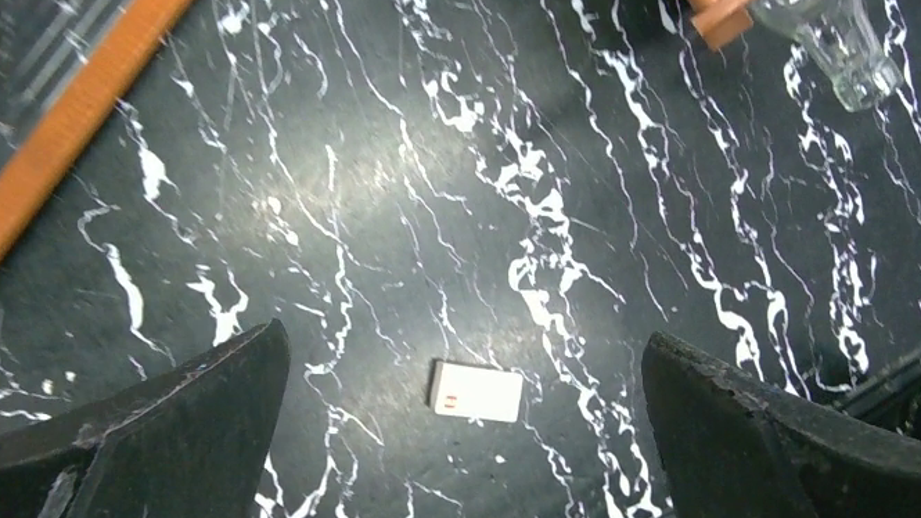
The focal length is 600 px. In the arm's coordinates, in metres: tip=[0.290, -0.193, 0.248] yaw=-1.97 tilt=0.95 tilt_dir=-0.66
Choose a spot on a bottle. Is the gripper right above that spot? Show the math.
Bottle: pixel (809, 7)
Spot straight below the gripper: (338, 299)
Gap right in the image ~ 0.214 m
Gap up in the image ~ 0.150 m
Image right, in the arm's axes = (cos(yaw), sin(yaw)) = (cos(-1.97), sin(-1.97)) = (-0.389, -0.921)
Image up, in the arm's axes = (-sin(yaw), cos(yaw)) = (0.921, -0.389)
Move = gap right * image right + gap up * image up = 0.214 * (-0.389, -0.921) + 0.150 * (0.921, -0.389) = (0.055, -0.255) m
New position = tip + move = (0.290, -0.193) + (0.055, -0.255) = (0.345, -0.448) m
Length of the move = sqrt(0.055**2 + (-0.255)**2) = 0.261 m
Lined up (within 0.02 m)? 0.261 >= 0.02, so no
